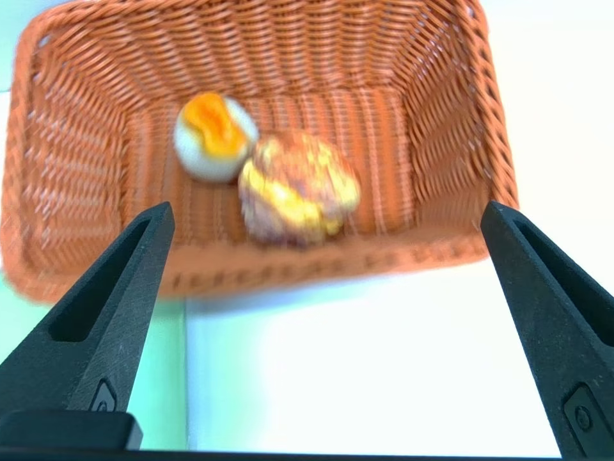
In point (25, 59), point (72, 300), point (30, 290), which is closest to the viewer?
point (72, 300)

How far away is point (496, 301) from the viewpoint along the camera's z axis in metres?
0.299

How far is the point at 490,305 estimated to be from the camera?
298 mm

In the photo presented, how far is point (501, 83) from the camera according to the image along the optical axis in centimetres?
34.0

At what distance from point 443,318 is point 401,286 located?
3.6cm

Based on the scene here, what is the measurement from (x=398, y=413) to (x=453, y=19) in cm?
25.8

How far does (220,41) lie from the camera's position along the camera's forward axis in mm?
291

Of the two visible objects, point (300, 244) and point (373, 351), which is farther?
point (373, 351)

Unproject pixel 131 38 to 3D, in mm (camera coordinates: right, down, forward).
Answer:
(-123, -134, 284)

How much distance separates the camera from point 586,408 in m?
0.075

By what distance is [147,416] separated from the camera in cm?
28.7

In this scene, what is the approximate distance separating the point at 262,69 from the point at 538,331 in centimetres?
27.6

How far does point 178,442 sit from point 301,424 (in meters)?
0.086

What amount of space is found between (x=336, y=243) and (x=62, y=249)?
0.174 metres

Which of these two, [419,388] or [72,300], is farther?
[419,388]

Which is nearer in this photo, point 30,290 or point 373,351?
point 30,290

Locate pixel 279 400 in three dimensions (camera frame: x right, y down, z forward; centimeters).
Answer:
(-1.9, 11.9, 28.9)

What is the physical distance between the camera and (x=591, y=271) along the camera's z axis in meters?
0.301

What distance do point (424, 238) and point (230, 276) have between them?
0.373ft

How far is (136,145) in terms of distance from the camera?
32.4 centimetres

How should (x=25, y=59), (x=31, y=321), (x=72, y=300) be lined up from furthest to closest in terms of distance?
1. (x=31, y=321)
2. (x=25, y=59)
3. (x=72, y=300)

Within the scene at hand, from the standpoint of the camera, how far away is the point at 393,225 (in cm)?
30.2

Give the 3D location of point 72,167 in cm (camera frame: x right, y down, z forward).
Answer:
(-16.2, -4.4, 28.0)
